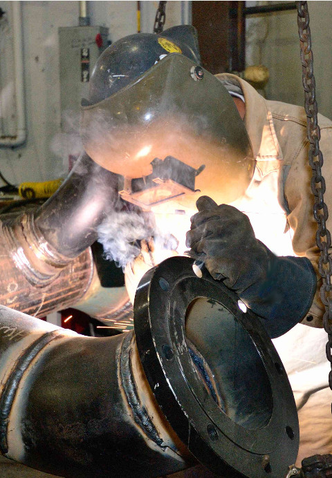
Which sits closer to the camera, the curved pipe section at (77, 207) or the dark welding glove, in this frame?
the dark welding glove
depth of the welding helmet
approx. 4.7 ft
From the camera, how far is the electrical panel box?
approx. 9.9 ft
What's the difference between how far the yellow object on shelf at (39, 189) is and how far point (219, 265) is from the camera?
approx. 4.9 ft
